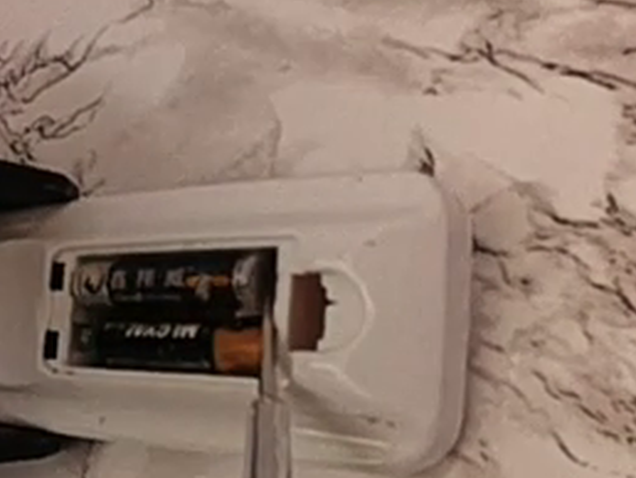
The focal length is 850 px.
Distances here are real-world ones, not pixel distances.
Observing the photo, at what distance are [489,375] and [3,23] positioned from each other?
234 mm

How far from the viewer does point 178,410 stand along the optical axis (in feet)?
0.468

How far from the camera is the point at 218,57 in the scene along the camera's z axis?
0.711 feet

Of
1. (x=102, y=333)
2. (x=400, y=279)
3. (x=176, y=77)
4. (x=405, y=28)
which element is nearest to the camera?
(x=400, y=279)

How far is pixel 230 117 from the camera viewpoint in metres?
0.203

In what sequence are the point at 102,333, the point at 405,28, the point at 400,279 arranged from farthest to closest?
1. the point at 405,28
2. the point at 102,333
3. the point at 400,279

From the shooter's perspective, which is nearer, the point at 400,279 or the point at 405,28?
the point at 400,279

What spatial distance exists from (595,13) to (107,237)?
108mm

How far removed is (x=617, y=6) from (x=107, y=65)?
0.144 meters

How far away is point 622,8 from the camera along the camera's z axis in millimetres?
164

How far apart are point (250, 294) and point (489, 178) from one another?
2.07 inches

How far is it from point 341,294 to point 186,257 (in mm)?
31

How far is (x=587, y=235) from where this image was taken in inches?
5.67

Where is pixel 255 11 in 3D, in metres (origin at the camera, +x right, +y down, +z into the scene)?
(-0.016, -0.060, 0.220)

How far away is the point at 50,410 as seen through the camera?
15.7 cm

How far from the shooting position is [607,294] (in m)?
0.137

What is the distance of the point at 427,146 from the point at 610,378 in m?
0.062

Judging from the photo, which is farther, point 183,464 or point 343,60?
point 343,60

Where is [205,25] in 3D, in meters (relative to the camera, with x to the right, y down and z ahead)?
(-0.030, -0.059, 0.227)

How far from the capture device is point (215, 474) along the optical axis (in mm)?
155

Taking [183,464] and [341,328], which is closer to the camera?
[341,328]

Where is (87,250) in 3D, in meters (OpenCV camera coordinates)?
(-0.044, 0.002, 0.157)

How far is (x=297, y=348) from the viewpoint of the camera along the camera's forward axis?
132mm
